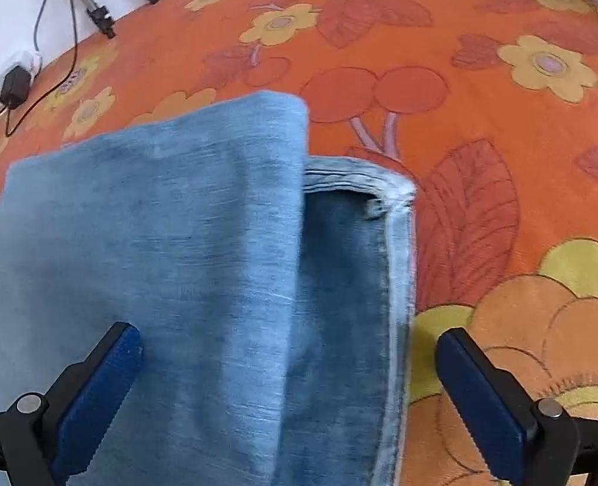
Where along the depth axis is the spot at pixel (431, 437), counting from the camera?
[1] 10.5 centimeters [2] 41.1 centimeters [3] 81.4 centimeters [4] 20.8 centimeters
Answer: 1
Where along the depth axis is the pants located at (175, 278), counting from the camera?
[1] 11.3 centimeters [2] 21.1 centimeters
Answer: 1
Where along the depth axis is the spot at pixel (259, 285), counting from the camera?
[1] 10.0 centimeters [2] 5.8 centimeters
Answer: 1
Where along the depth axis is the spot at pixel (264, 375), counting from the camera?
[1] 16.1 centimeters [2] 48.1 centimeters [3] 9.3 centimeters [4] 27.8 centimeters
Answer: 3
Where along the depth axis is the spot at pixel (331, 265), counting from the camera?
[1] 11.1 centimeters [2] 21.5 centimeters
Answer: 1
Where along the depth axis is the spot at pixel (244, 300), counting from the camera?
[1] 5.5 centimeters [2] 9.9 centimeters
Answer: 2
